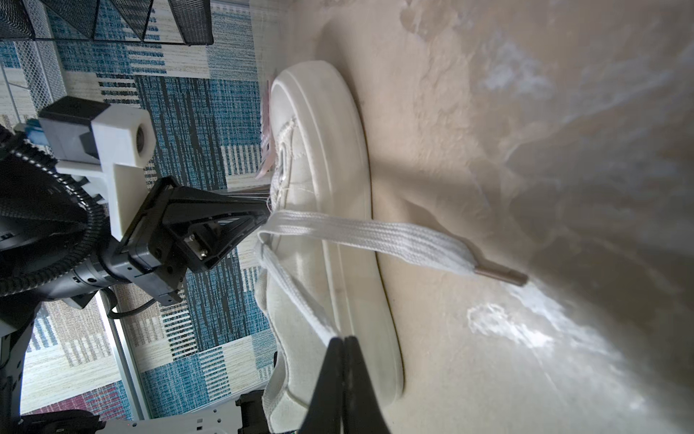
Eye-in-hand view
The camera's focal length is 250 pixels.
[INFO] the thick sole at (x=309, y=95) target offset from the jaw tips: left 20 millimetres, then up 80 millimetres, then forward 114 millimetres
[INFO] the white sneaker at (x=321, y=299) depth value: 152 millimetres
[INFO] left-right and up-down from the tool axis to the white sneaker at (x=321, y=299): left 12 millimetres, then down 25 millimetres
